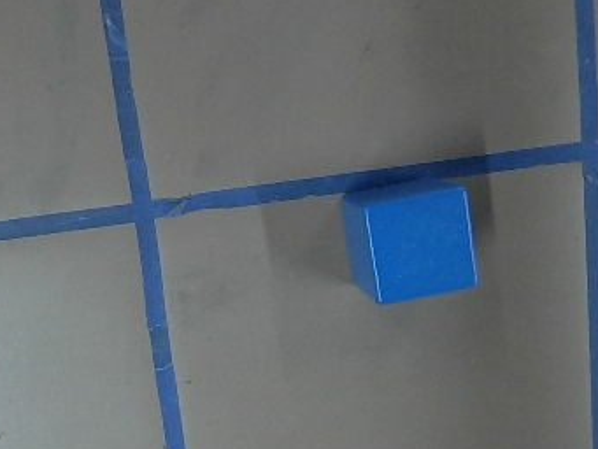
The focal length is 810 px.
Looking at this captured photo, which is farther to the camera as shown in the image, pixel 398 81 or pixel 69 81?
pixel 398 81

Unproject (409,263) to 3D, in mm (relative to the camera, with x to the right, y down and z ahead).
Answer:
(51, 19, 386)

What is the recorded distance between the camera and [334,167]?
424mm

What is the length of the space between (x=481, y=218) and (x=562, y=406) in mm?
118

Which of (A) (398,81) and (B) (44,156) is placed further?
(A) (398,81)

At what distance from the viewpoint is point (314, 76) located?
41.7cm

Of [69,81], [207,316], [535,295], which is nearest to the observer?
[69,81]

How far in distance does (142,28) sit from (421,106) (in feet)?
0.48

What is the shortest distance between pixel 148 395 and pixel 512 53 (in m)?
0.26

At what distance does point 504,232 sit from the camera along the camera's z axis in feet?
1.46

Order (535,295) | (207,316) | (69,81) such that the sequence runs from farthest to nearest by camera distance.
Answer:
(535,295), (207,316), (69,81)

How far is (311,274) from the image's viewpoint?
0.43 meters

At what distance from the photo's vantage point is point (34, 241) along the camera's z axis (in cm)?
40.3

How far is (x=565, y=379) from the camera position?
46.1 centimetres

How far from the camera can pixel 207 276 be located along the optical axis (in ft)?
1.38

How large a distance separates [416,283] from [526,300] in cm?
9.4

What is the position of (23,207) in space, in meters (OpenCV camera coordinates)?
(-0.139, -0.009, 0.400)

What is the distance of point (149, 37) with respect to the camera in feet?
1.31

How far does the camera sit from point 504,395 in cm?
45.7

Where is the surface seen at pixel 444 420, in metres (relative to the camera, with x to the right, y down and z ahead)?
(0.080, 0.108, 0.453)

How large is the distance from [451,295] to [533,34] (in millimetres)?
140

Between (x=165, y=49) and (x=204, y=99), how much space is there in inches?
1.20
